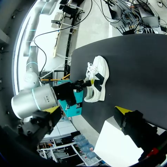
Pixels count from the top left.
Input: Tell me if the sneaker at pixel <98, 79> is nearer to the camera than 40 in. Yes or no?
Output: Yes.
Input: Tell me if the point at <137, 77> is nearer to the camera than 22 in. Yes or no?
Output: Yes.
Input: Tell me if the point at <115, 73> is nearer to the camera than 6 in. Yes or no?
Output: No.
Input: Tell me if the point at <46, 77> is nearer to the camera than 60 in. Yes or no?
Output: No.
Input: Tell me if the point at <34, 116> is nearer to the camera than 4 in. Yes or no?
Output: Yes.
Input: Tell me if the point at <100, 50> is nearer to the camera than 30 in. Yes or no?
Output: Yes.
